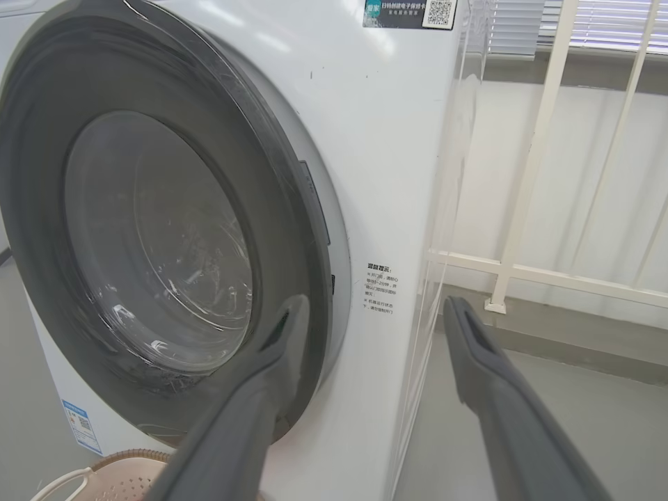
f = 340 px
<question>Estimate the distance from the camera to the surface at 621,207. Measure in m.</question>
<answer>0.889 m</answer>
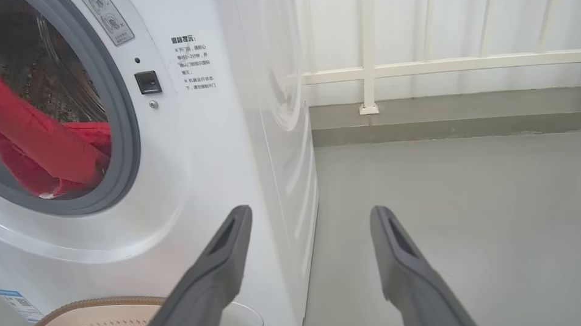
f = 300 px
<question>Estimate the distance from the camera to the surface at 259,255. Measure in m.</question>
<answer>0.370 m</answer>
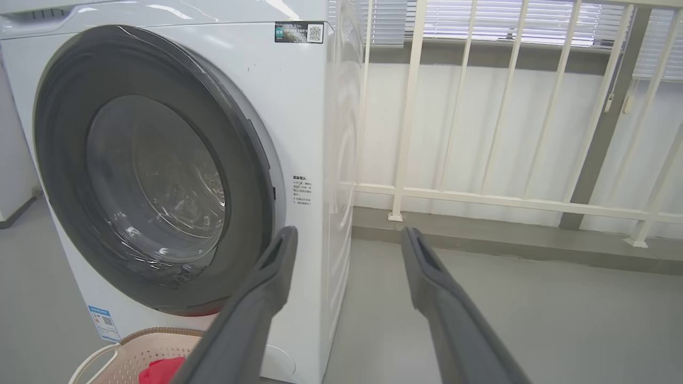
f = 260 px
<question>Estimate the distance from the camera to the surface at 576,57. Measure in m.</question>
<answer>0.990 m</answer>
